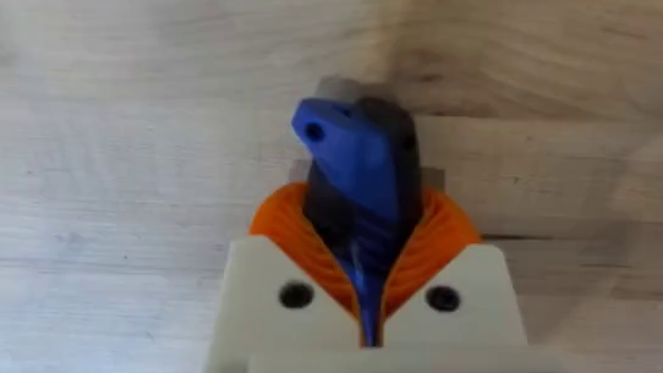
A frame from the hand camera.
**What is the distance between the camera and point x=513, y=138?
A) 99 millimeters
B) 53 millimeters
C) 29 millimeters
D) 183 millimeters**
D) 183 millimeters

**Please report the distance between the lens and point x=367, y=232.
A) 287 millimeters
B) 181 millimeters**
B) 181 millimeters

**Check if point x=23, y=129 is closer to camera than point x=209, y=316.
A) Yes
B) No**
A) Yes

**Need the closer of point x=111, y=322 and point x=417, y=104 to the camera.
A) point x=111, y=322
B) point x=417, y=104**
B) point x=417, y=104

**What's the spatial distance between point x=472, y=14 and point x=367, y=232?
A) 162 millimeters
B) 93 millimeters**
B) 93 millimeters

